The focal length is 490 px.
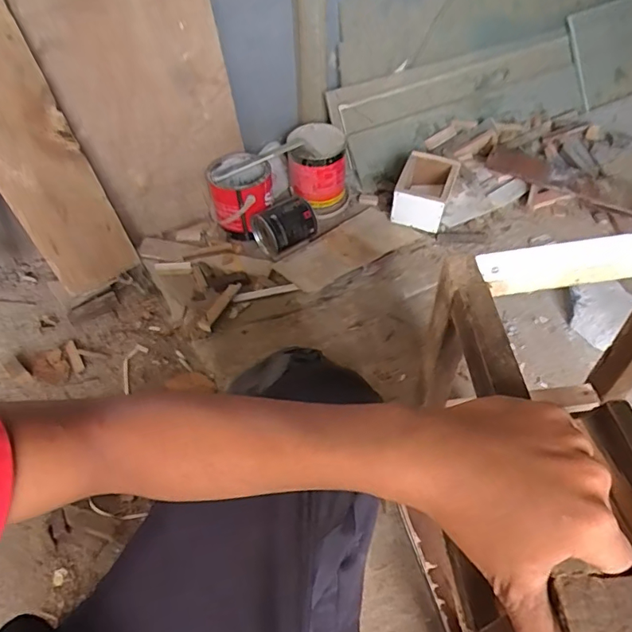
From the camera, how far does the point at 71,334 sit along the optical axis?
3.562 feet

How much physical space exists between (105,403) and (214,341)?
67.1 cm

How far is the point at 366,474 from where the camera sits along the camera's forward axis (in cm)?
26.4

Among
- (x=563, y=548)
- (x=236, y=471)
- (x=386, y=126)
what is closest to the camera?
(x=563, y=548)

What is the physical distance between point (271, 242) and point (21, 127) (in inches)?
21.43

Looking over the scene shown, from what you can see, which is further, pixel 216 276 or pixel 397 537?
pixel 216 276

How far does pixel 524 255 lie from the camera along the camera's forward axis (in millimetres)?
363

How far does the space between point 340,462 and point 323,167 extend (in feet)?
3.487

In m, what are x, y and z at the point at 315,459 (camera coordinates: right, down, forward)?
(0.000, 0.081, 0.278)

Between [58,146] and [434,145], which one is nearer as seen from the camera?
[58,146]

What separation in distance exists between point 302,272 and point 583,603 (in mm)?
937

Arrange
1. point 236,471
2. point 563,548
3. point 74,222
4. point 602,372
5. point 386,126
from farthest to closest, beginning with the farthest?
point 386,126 → point 74,222 → point 602,372 → point 236,471 → point 563,548

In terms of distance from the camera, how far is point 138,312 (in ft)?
3.604

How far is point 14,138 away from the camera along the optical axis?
922 mm

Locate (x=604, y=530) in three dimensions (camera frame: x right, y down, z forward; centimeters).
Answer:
(12.6, 9.4, 21.5)

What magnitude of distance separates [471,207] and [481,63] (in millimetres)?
505

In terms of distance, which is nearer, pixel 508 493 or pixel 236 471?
pixel 508 493

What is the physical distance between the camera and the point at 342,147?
1.246 m

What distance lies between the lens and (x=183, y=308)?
1097 mm

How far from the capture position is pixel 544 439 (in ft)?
0.801

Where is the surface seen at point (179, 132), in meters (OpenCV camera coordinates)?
(-0.306, -0.412, 1.101)

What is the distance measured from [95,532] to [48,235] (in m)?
0.628

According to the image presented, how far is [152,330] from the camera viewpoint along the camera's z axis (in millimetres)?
1075
